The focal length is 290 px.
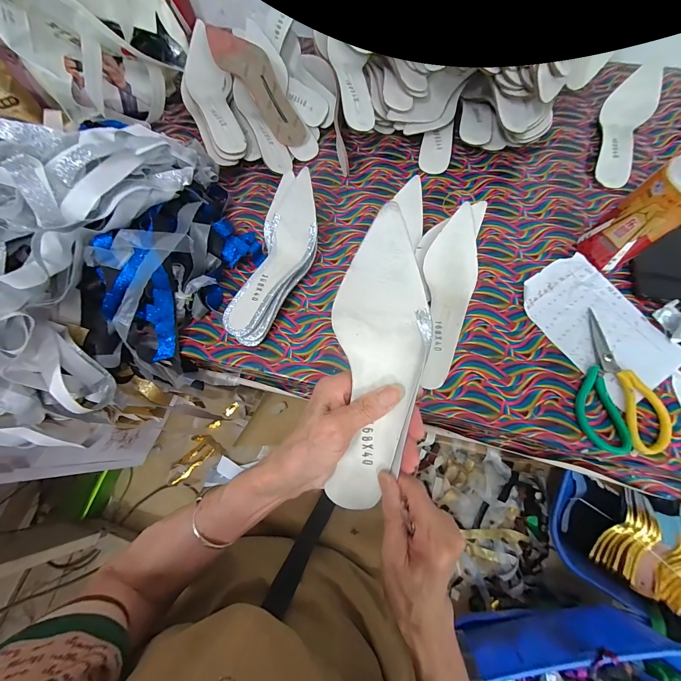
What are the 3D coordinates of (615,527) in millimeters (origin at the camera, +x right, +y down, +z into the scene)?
(774, 526, 828)

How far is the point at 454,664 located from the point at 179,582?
10.21 inches

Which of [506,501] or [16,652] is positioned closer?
[16,652]

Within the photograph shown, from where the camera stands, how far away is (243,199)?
52.1 cm

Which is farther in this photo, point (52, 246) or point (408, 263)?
point (52, 246)

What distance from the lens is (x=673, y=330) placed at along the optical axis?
1.321ft

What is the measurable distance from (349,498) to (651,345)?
46.6cm

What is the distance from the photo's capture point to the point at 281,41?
1.827ft

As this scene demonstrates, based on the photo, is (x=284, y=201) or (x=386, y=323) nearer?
(x=386, y=323)

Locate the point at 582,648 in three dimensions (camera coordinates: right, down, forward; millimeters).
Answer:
(477, 607, 578)

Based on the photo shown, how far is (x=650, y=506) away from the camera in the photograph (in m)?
0.823

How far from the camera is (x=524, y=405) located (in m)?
0.387

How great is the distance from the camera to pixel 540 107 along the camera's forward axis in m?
0.455

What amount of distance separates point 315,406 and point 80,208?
40.1cm

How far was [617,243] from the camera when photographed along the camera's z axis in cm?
40.1

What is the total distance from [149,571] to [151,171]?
1.588 feet

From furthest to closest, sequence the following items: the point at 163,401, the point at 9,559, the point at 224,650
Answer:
the point at 9,559, the point at 163,401, the point at 224,650

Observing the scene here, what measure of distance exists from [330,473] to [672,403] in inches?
18.30

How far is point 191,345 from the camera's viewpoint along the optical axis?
1.412 ft

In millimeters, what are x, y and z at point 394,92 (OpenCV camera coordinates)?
(94, -433, 514)

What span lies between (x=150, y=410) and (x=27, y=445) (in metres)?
0.185

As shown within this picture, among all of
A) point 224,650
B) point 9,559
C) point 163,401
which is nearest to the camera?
point 224,650

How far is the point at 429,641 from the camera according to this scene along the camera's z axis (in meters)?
0.237
